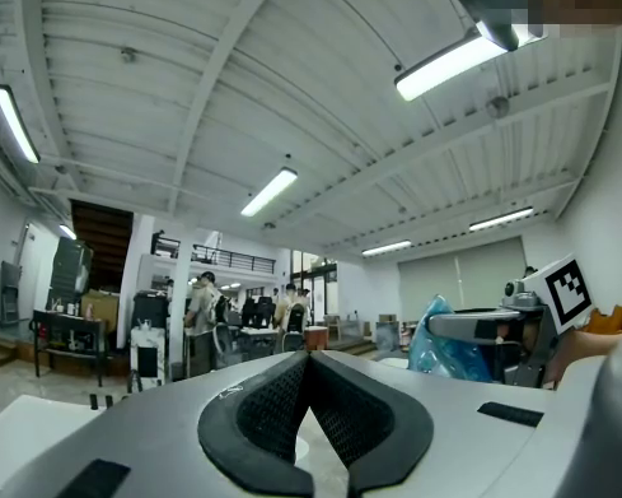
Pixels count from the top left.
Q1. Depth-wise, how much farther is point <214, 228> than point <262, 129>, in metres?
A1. 1.71 m

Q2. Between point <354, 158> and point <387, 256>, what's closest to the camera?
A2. point <354, 158>

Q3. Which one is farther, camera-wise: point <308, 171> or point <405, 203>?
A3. point <405, 203>

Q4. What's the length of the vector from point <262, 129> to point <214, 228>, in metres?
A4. 2.33 m

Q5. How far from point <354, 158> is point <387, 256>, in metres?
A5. 4.14 m

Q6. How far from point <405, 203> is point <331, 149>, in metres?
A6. 1.77 m

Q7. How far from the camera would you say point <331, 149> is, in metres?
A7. 2.04 m

